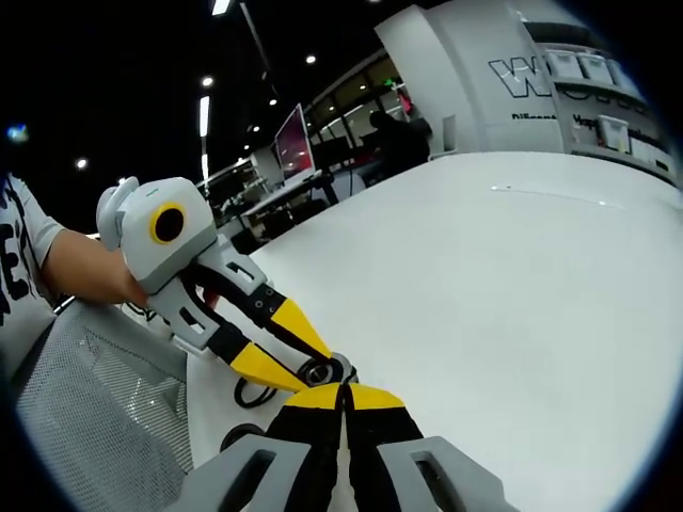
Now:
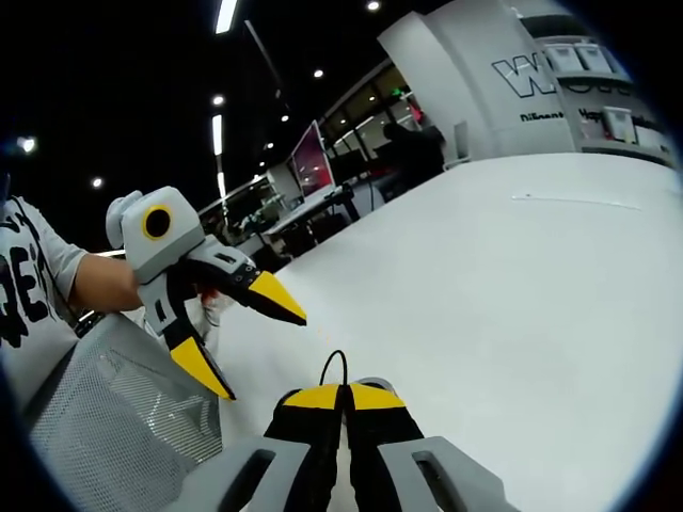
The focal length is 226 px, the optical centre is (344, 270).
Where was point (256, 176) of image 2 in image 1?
[240, 159]
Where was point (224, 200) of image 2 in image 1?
[207, 182]
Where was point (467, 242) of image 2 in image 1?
[446, 229]
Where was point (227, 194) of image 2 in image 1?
[210, 177]
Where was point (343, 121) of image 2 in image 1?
[331, 108]
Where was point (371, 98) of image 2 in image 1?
[362, 87]
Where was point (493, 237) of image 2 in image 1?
[473, 225]
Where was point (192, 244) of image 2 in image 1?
moved
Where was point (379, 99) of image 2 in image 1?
[370, 88]
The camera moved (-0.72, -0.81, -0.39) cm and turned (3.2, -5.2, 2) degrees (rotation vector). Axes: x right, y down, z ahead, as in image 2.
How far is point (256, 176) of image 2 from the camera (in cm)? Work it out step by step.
Same point in image 1: (240, 159)
Lens distortion: too large to triangulate
Depth by eye ≈ 414.0 cm
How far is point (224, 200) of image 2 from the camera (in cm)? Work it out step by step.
Same point in image 1: (207, 182)
Lens distortion: too large to triangulate
Depth by eye ≈ 385.9 cm
